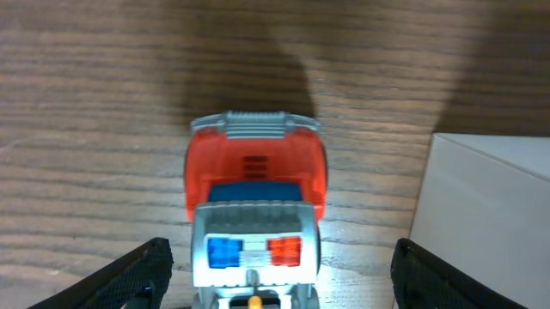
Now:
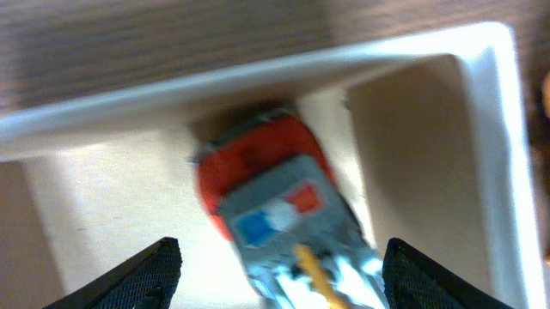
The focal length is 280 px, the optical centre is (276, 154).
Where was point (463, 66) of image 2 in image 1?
out of view
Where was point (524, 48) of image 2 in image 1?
out of view
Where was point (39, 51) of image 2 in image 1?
[496, 32]
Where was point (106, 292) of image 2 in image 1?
on the gripper
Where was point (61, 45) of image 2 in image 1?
[520, 31]
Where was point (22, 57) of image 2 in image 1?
[479, 34]
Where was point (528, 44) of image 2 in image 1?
out of view
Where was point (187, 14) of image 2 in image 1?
out of view
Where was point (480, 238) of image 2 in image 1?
out of view
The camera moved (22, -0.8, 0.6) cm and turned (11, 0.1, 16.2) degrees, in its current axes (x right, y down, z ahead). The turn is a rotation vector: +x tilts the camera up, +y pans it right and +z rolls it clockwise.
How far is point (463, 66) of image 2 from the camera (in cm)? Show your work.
Same point in image 1: out of view, so can't triangulate
Estimated depth ≈ 7.6 cm
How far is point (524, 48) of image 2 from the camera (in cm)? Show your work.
Same point in image 1: out of view, so can't triangulate
Estimated depth ≈ 17.6 cm
